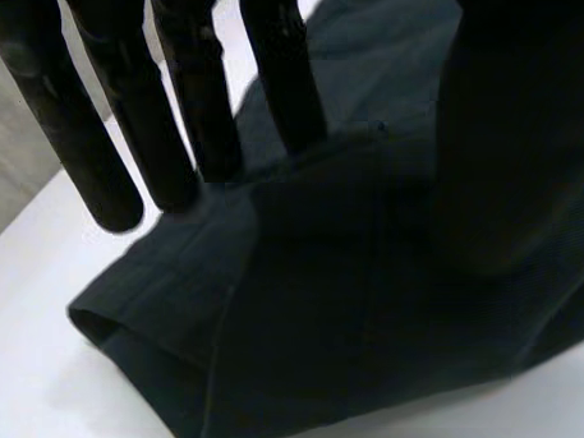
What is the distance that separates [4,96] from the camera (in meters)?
0.495

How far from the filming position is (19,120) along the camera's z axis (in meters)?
0.505

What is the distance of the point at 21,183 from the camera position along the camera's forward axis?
19.87 inches

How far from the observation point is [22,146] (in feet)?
1.662
